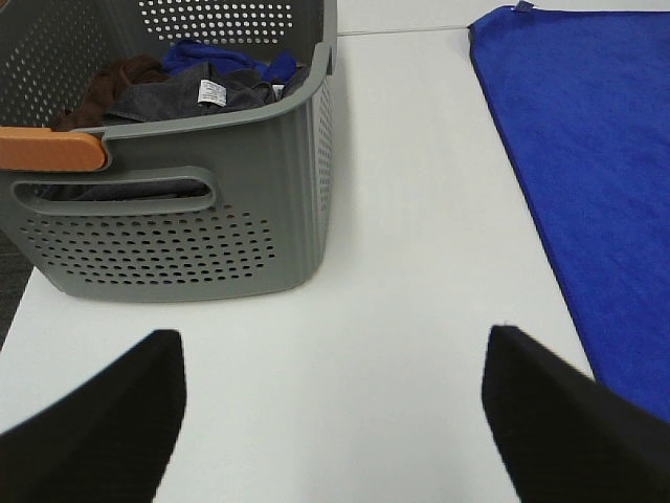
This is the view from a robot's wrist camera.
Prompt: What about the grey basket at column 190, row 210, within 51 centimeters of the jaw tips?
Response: yes

